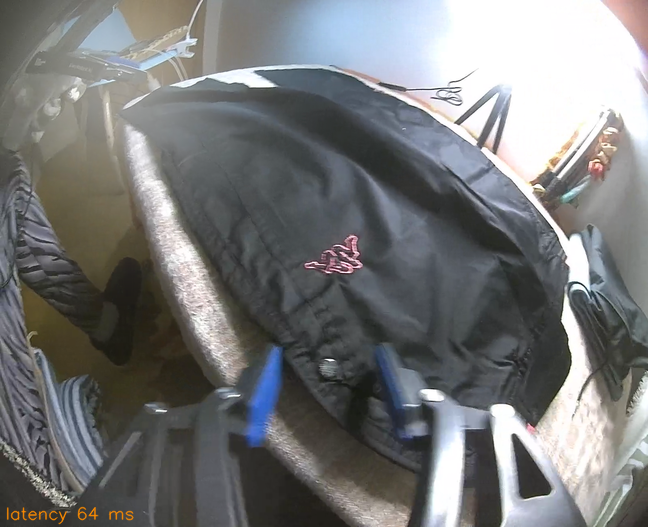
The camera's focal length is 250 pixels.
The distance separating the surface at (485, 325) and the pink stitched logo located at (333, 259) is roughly 11.1cm.
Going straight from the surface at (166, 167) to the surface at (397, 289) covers 20.7cm.
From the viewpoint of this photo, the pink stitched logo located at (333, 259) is 15.2cm away.
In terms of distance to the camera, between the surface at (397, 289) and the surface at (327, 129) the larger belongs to the surface at (327, 129).
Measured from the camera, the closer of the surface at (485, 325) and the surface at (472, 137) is the surface at (485, 325).
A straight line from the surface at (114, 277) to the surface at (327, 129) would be 53.5cm long.
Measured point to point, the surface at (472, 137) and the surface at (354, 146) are 37.1cm apart.
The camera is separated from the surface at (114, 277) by 41.6cm.
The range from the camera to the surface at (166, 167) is 16.6cm.
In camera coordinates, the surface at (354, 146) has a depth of 21.4cm.
